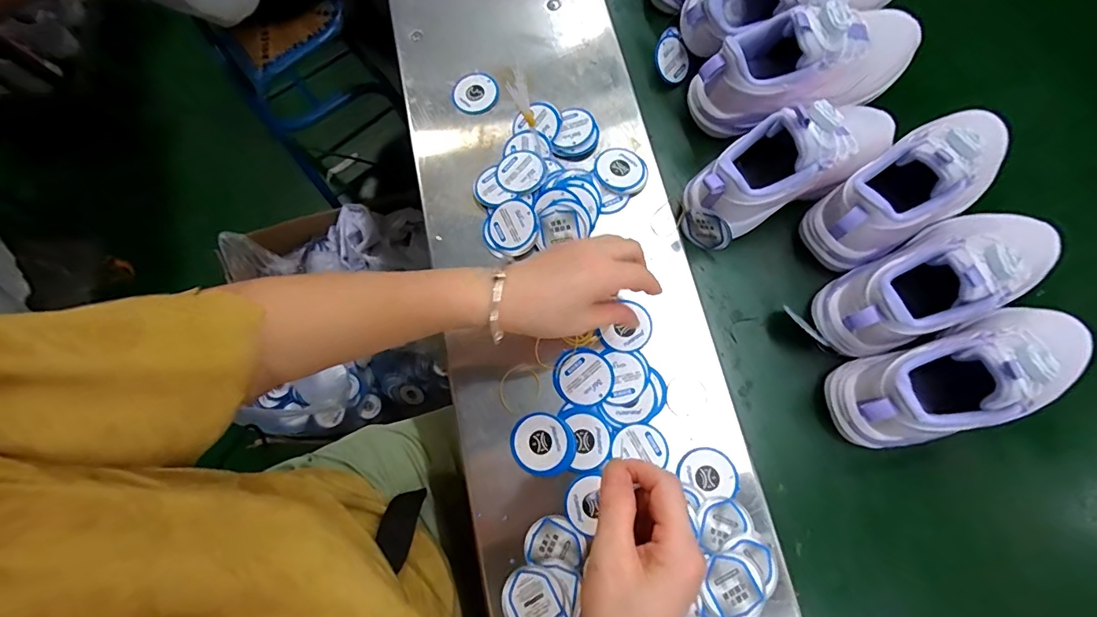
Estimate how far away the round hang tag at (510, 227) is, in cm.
44.3
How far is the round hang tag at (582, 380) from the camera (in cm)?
40.5
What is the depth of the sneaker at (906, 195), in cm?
40.8
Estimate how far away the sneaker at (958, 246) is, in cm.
38.8
